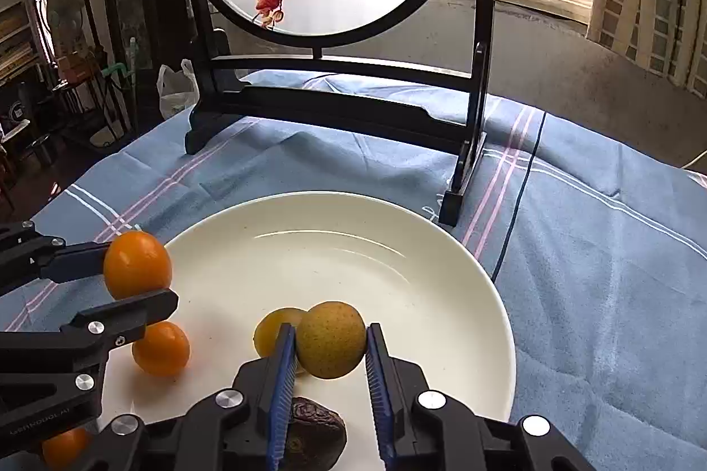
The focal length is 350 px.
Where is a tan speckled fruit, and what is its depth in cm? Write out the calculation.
Position in the image: (330, 334)
Opposite edges: (330, 301), (330, 378)
Size in pixels = 378 − 301 = 77 px
Real size ≈ 2.7 cm
Depth = focal length × real size ÷ size in pixels = 350 × 2.7 ÷ 77 = 12.3 cm
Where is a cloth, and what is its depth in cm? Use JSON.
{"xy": [613, 372], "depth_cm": 17.1}
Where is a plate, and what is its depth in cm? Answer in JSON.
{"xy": [299, 250], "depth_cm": 26.7}
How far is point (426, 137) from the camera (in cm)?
32.5
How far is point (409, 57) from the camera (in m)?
0.93
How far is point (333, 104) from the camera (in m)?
0.36
